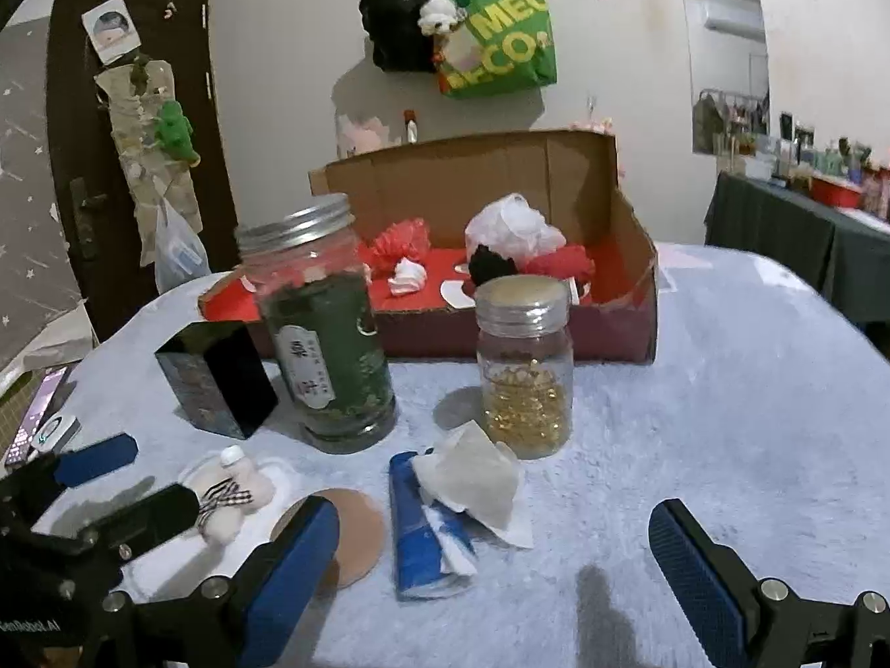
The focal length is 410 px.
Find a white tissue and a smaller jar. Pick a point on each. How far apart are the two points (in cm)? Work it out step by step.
White tissue: pixel (474, 476), depth ~ 16.1 cm
Smaller jar: pixel (522, 312), depth ~ 15.8 cm
Offset across the image ~ 6.8 cm
Depth offset = 16.1 - 15.8 = 0.3 cm
Distance = sqrt(offset across the image**2 + depth offset**2) = sqrt(6.8**2 + 0.3**2) = 6.8 cm
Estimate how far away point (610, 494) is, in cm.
17.0
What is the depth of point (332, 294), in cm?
16.6
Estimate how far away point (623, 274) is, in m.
0.31
